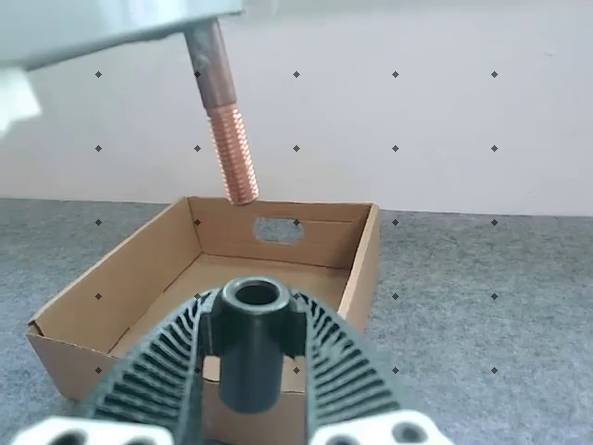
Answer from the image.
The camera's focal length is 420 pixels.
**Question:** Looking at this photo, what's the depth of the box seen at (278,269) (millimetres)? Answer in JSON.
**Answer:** {"result_mm": 379}

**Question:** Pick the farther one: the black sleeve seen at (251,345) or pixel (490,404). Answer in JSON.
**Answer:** {"result": "pixel (490,404)"}

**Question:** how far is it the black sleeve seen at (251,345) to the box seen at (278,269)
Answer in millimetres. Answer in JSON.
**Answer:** {"result_mm": 270}

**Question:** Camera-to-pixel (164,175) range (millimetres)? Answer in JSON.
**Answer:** {"result_mm": 511}

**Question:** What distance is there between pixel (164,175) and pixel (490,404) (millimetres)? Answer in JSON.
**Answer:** {"result_mm": 409}

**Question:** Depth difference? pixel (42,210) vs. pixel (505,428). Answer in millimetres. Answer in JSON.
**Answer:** {"result_mm": 363}

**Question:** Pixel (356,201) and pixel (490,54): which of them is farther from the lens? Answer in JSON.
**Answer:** {"result": "pixel (356,201)"}

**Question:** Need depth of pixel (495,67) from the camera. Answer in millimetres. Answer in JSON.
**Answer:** {"result_mm": 366}

